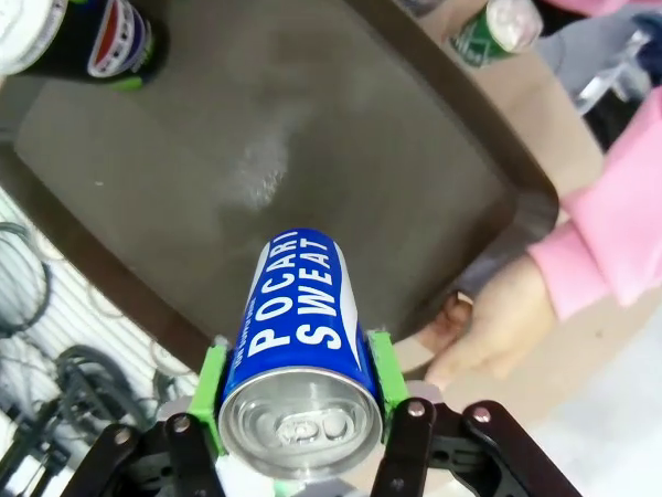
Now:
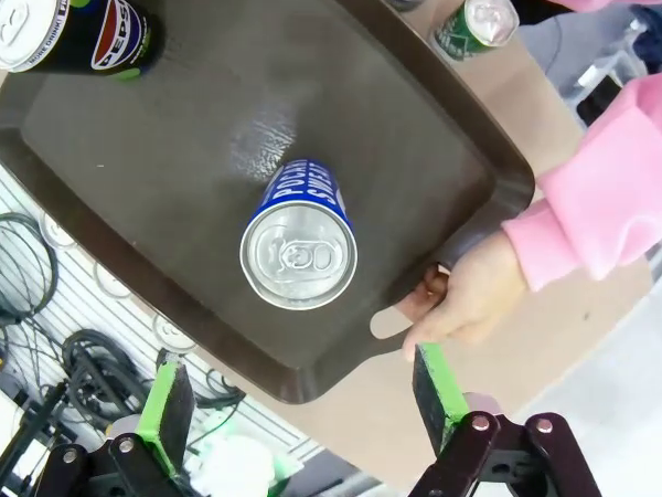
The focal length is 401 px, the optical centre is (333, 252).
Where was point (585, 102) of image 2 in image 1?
[588, 114]
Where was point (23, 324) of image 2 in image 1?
[15, 337]
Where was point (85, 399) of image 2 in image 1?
[79, 416]
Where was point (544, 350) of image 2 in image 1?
[556, 369]
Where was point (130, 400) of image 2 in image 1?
[126, 418]
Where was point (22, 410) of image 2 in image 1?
[16, 424]
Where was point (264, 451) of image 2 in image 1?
hidden
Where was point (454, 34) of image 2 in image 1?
[473, 39]
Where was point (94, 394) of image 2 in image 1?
[88, 411]
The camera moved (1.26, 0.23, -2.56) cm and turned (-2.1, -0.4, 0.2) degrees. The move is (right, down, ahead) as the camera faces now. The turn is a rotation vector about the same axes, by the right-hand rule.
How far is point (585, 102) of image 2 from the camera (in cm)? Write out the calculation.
In image 1: (588, 114)
Lens distortion: too large to triangulate
Estimated depth ≈ 114.4 cm
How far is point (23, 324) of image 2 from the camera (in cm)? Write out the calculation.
In image 1: (15, 337)
Lens distortion: too large to triangulate
Estimated depth ≈ 68.2 cm
